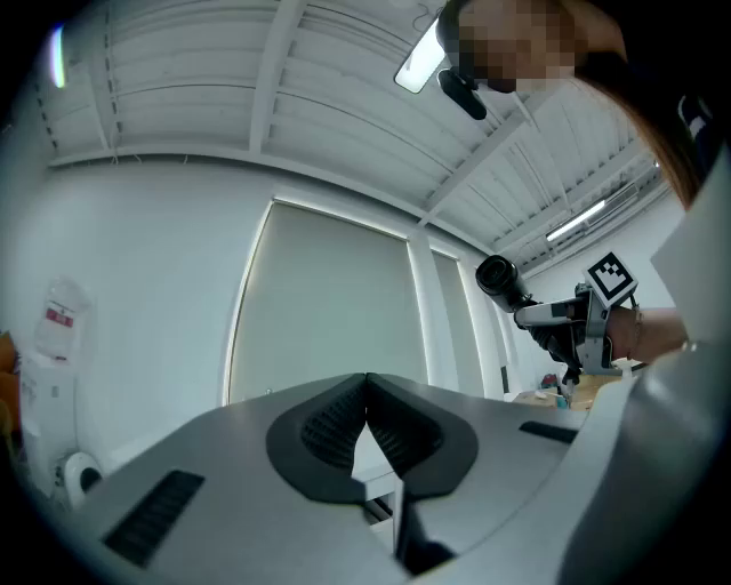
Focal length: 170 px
**Question:** Point (264, 310) is how far from the camera? Report lengths in m. Format: JSON
**Answer:** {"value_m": 1.11}

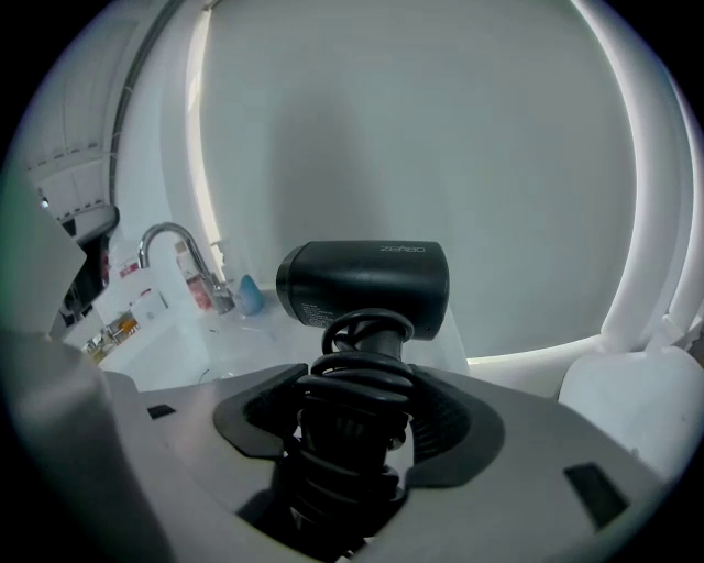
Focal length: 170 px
**Question:** Point (354, 208) is how far from the camera? Report lengths in m. Format: JSON
**Answer:** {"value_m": 0.39}

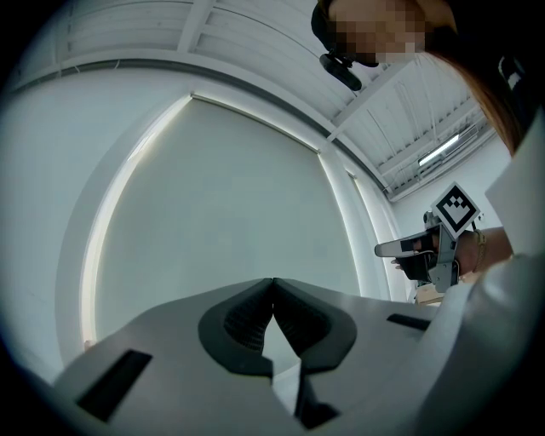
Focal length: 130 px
**Question:** Point (369, 157) is how far from the camera? Report lengths in m. Format: JSON
**Answer:** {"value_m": 2.22}

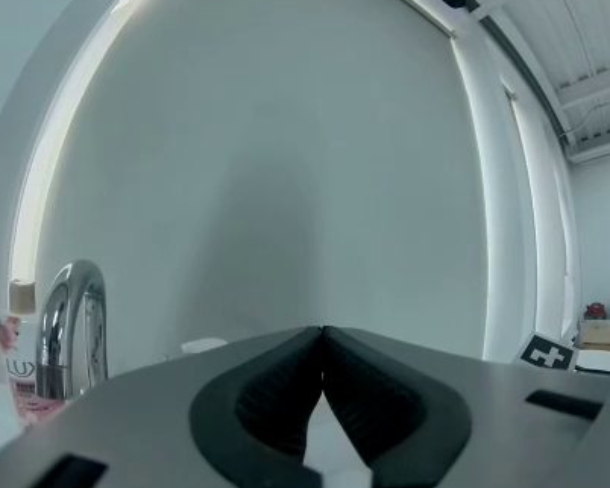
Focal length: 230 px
**Question:** Point (459, 319) is how far from the camera? Report lengths in m. Format: JSON
**Answer:** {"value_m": 0.82}

